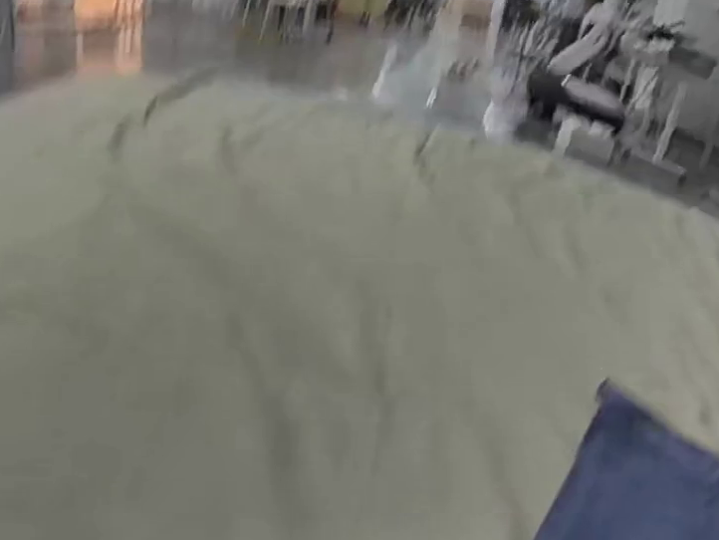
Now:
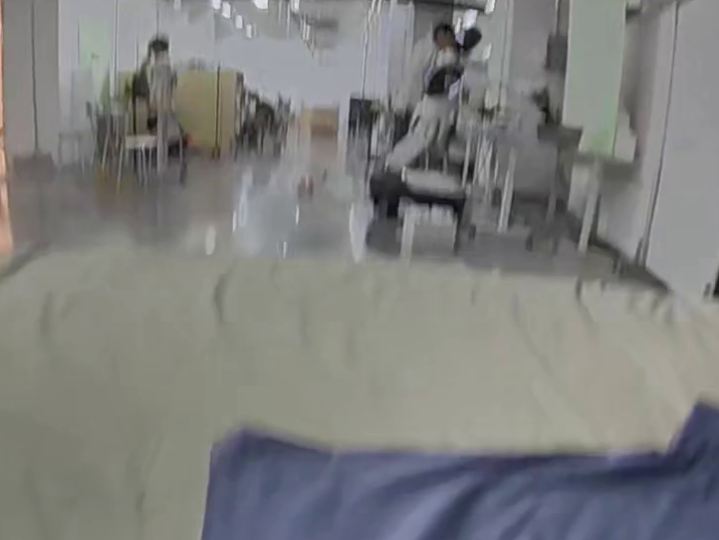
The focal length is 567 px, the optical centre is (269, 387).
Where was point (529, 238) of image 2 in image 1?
[682, 177]
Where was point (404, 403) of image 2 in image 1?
[641, 324]
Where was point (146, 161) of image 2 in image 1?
[293, 18]
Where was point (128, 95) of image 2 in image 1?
out of view
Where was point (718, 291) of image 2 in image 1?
out of view
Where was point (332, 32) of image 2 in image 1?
out of view
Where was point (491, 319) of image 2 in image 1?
[700, 255]
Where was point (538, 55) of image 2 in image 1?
out of view
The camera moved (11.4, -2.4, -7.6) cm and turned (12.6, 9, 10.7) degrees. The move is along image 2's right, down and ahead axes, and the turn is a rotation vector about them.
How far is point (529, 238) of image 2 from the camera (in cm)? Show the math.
Same point in image 1: (682, 177)
Lens distortion: too large to triangulate
Depth by eye ≈ 373.7 cm
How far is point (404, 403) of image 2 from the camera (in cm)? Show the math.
Same point in image 1: (641, 324)
Lens distortion: too large to triangulate
Depth by eye ≈ 55.8 cm
